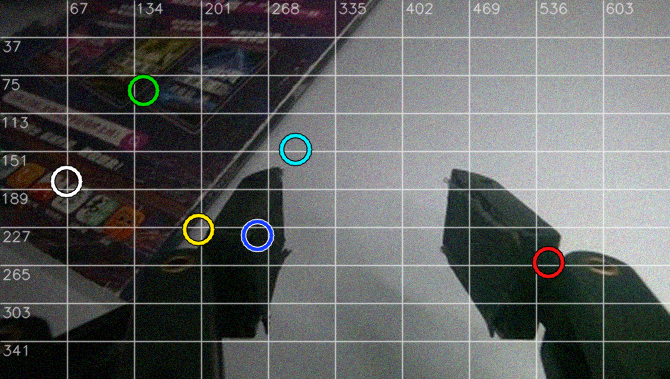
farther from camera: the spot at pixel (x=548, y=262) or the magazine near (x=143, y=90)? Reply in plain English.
Of the pair the spot at pixel (x=548, y=262) and the magazine near (x=143, y=90), the one farther out is the magazine near (x=143, y=90).
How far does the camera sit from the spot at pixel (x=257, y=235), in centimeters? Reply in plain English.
The distance from the camera to the spot at pixel (x=257, y=235) is 7.6 centimetres.
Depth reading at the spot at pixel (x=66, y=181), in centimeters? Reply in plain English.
Along the camera's viewing axis, the spot at pixel (x=66, y=181) is 15.5 centimetres out.
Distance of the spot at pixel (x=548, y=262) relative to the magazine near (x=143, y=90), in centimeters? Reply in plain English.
Between the magazine near (x=143, y=90) and the spot at pixel (x=548, y=262), the distance is 19.3 centimetres.
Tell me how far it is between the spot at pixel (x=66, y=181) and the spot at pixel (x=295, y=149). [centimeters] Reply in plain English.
The spot at pixel (x=295, y=149) lies at a distance from the spot at pixel (x=66, y=181) of about 9.6 centimetres.
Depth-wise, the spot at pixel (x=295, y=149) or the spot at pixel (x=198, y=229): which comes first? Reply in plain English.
Of the two, the spot at pixel (x=295, y=149) and the spot at pixel (x=198, y=229), the one nearest the camera is the spot at pixel (x=198, y=229).
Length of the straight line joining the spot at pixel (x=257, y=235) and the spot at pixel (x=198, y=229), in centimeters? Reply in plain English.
The direct distance between the spot at pixel (x=257, y=235) and the spot at pixel (x=198, y=229) works out to 7.9 centimetres.
